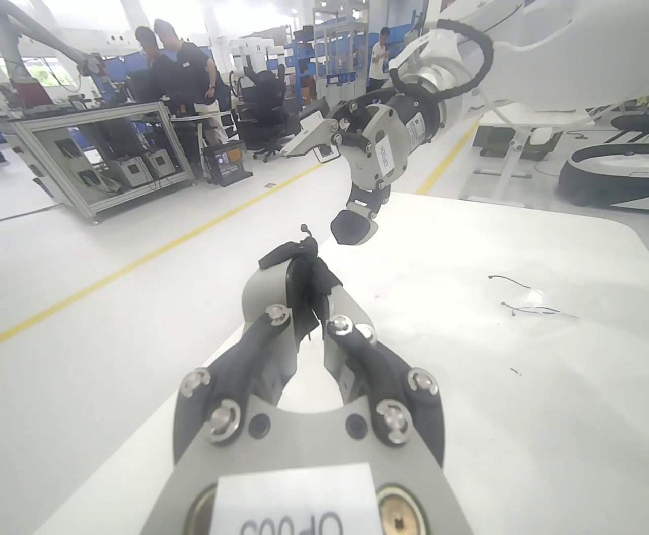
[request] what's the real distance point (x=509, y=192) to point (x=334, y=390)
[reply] 2.56 metres
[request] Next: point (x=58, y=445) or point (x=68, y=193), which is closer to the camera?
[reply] Point (x=58, y=445)
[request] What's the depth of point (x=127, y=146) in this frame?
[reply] 2.52 metres
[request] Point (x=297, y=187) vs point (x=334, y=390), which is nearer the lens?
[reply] Point (x=334, y=390)
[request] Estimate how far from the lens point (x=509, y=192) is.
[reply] 2.01 metres
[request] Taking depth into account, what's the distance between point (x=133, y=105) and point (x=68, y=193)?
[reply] 1.12 metres
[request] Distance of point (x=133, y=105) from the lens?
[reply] 2.39 metres
